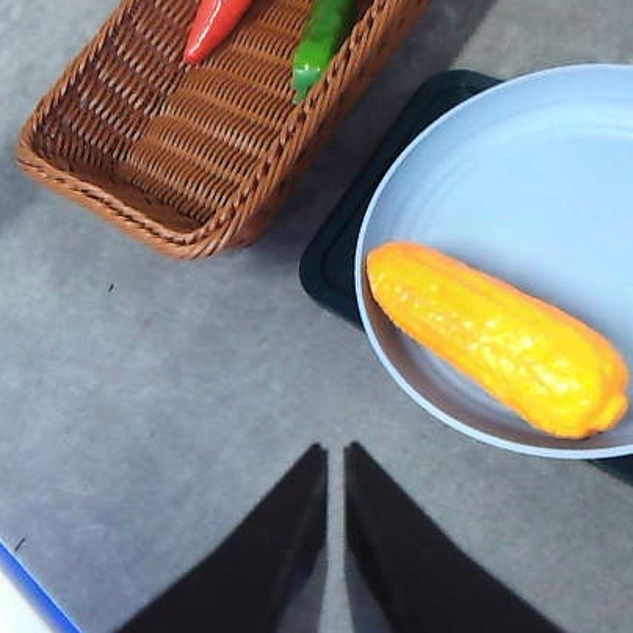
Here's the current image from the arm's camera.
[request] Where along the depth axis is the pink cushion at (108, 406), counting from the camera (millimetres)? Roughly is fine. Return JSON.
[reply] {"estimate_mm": null}
[request] Can you see a wicker basket? Return JSON.
[reply] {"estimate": true}
[request] At which pixel can you see a green pepper, and how far away, in millimetres? Return JSON.
[reply] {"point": [328, 7], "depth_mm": 428}
